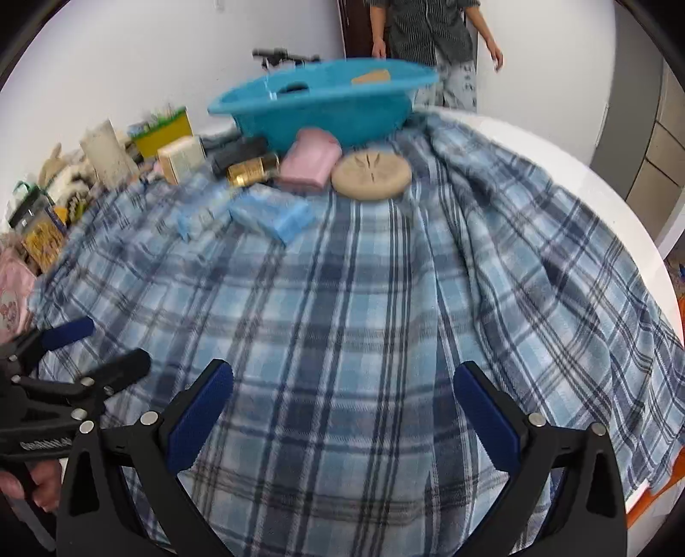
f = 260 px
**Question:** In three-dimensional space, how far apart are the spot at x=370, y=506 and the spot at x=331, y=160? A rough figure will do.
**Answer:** 29 centimeters or so.

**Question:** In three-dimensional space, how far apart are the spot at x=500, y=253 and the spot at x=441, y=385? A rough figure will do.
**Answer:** 11 centimeters or so.

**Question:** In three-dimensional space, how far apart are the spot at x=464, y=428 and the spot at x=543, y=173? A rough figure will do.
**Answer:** 29 centimeters or so.

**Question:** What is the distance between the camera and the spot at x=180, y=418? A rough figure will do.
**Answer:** Depth: 6 centimeters.

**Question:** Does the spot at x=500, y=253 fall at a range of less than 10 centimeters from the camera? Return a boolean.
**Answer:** false

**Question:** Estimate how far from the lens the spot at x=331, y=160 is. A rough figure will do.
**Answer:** Close to 26 centimeters.

